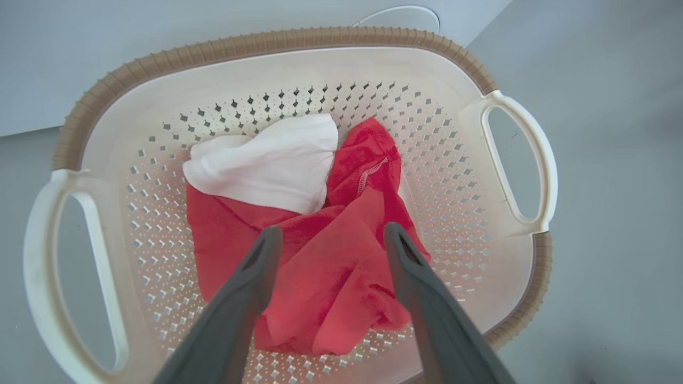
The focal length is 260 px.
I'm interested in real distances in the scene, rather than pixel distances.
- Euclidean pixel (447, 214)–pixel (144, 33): 25.6 cm
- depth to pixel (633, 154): 43.1 cm
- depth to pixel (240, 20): 15.7 cm
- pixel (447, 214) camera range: 23.8 cm
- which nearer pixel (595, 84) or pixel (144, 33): Pixel (144, 33)
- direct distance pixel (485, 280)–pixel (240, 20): 24.4 cm
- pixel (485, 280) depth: 19.3 cm
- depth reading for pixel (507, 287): 17.8 cm
